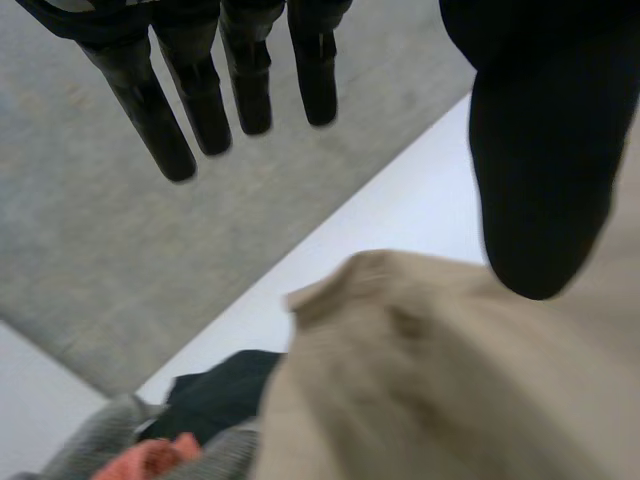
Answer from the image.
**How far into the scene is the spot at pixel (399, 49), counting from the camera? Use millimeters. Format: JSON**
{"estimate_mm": 737}

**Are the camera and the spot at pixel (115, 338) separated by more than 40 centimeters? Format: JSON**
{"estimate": true}

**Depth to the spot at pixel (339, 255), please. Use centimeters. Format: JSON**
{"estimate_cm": 61.4}

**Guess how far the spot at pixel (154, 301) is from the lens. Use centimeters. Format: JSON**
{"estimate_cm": 68.3}

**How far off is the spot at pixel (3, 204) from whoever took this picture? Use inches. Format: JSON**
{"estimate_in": 22.7}

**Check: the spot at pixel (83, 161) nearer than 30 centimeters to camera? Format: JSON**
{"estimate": false}

